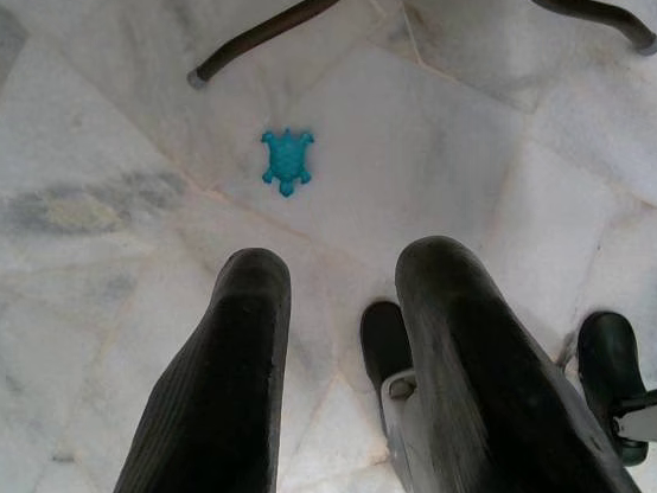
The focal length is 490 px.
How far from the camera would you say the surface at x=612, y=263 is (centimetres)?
66.5 centimetres
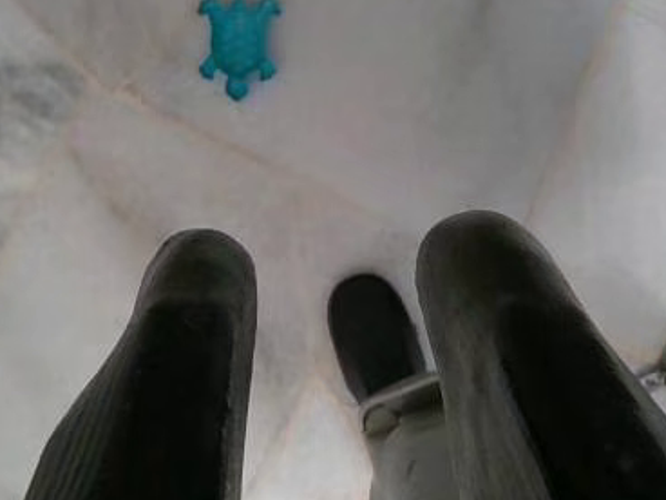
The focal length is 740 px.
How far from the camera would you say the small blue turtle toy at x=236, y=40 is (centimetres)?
63.7 centimetres
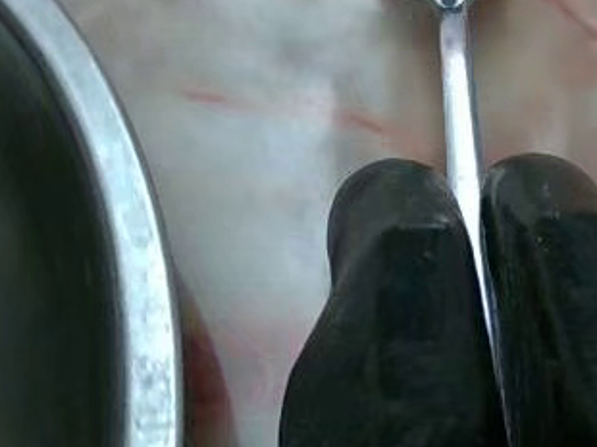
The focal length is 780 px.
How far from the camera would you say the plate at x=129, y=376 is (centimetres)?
7.2 centimetres
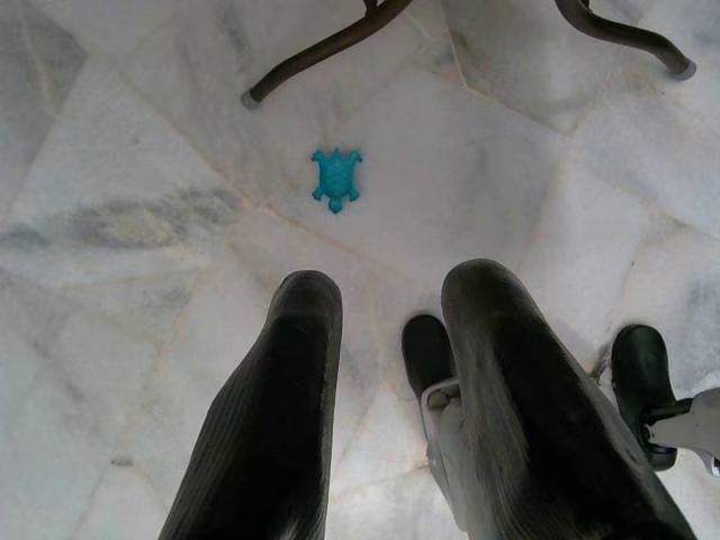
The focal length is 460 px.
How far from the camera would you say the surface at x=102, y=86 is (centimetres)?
69.8 centimetres
